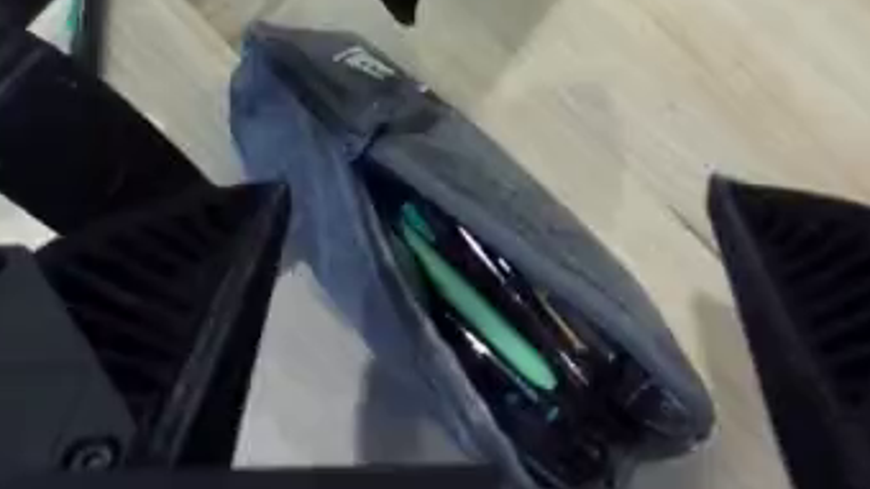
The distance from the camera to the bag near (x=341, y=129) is 32.8 cm.
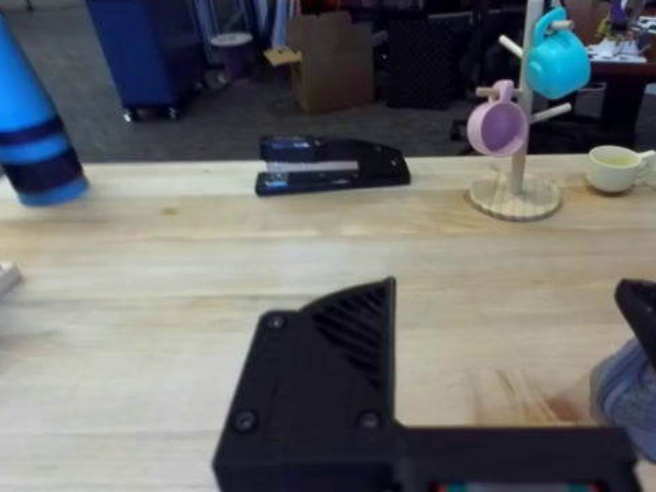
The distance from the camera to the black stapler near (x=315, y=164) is 58.5 cm.
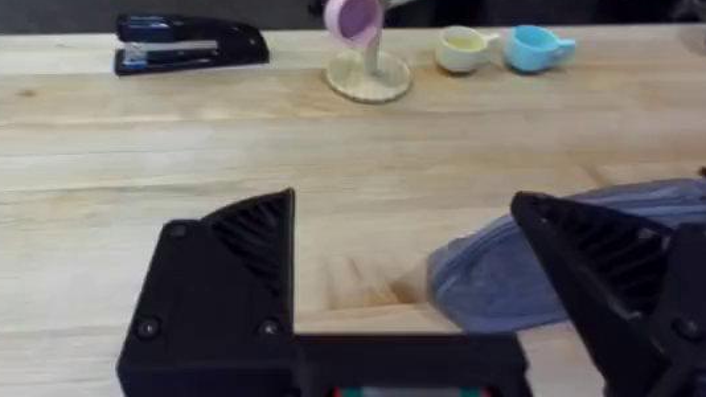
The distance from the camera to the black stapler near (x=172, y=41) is 56.3 cm.
